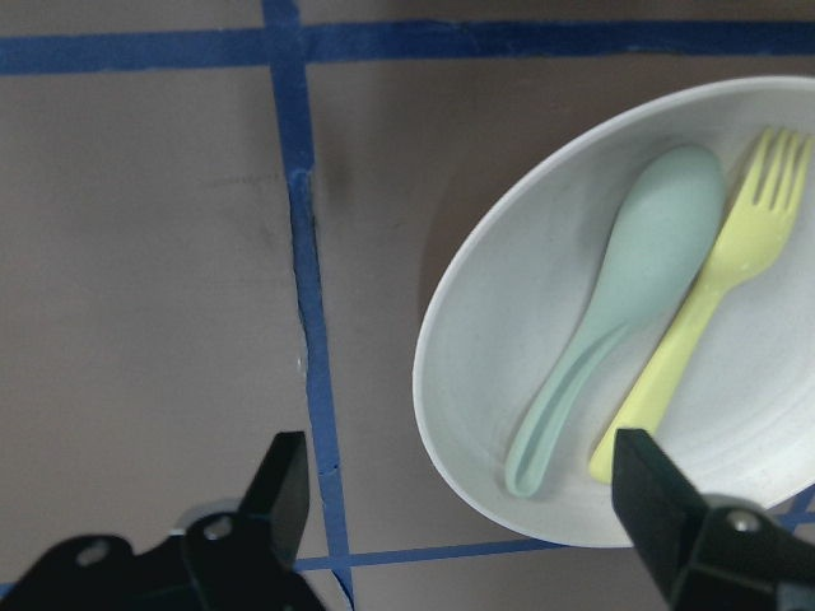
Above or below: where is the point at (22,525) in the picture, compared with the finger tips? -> The point at (22,525) appears below the finger tips in the picture.
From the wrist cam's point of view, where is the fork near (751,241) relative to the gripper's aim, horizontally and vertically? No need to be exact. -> To face the fork near (751,241) head-on, the hand should translate 4 inches to the right and 2 inches up.
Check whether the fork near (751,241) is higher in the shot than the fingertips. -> Yes.
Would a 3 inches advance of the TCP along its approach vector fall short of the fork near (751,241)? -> No
